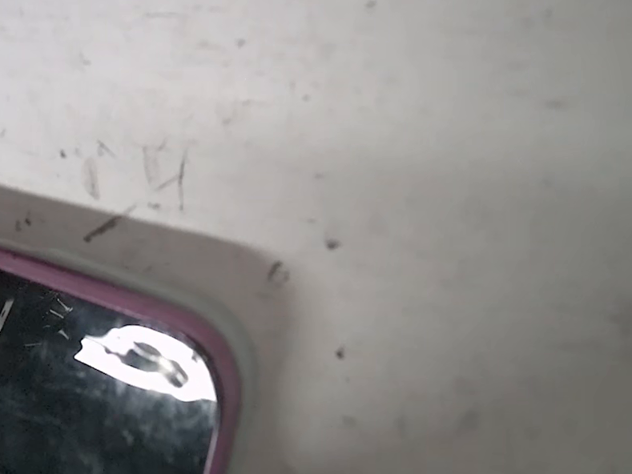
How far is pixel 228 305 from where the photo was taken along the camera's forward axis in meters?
0.087

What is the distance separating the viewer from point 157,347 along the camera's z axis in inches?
3.09

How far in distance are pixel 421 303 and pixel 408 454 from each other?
0.072 feet

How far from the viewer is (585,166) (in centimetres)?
8.3

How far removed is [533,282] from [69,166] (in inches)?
2.80

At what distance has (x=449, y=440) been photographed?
0.285ft

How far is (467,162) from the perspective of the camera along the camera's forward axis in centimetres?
8.3

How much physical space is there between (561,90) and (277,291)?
42mm

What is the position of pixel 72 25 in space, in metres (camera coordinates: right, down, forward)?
(-0.039, -0.033, 0.085)

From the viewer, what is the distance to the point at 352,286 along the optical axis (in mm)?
86

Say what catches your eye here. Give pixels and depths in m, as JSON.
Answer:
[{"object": "case", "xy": [242, 371], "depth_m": 0.088}]

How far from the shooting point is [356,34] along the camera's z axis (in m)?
0.083

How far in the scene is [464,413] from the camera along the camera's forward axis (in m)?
0.086

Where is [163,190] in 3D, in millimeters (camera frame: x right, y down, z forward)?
(-25, -7, 86)

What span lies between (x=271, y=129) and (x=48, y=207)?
4.0 centimetres
